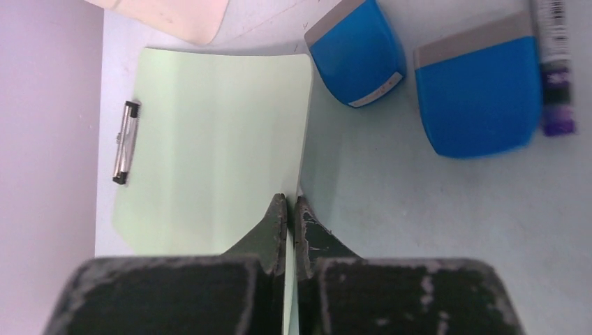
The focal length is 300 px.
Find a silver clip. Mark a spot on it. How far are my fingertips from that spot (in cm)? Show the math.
Where the fingertips would meet: pixel (294, 204), depth ≈ 14.9 cm
Silver clip: pixel (126, 143), depth ≈ 32.9 cm
Forward = object depth − fingertip depth = 32.9 − 14.9 = 18.0 cm
Right of the fingertips ≈ -18.7 cm
Down from the fingertips ≈ -4.6 cm
Distance = √(forward² + right² + down²) = √(18.0² + (-18.7)² + (-4.6)²) = 26.4 cm
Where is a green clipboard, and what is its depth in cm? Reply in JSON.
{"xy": [210, 139], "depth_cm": 24.9}
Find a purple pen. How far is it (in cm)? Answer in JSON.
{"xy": [555, 70], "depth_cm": 11.5}
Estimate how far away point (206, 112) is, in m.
0.254
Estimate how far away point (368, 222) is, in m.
0.168
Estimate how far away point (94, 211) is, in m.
0.478
